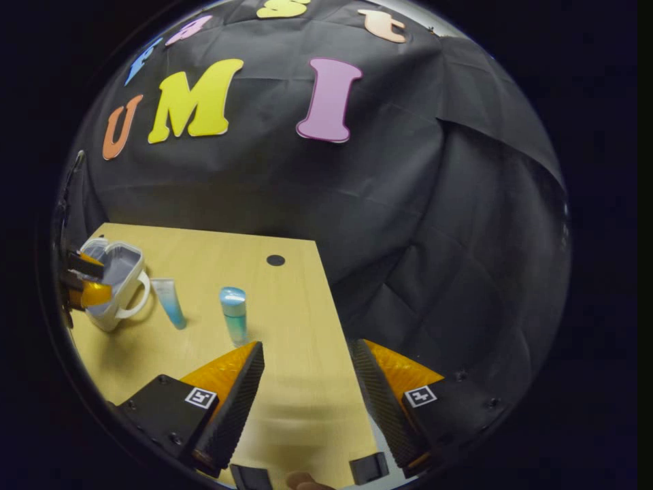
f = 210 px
1. So how far away from us is pixel 473,197 in this picture? I need it in cm. Round it.
56
2. Quick sanity check: pixel 413,305 more than 34 cm out from the camera?
Yep.
3. Taking depth into account, what's the distance between pixel 222,150 and pixel 473,197? I need it in cm. Round it.
85
4. Which is nearer to us in this shot, pixel 241,218 or pixel 222,150?
pixel 222,150
5. Estimate how far from the lens pixel 256,288 is. I need it in cm. Round it.
46
6. Okay, pixel 447,170 versus pixel 246,125: which one's closer to the camera?
pixel 246,125
7. Let me check the distance from pixel 256,288 to pixel 447,170. I need it in cm. Round it.
82
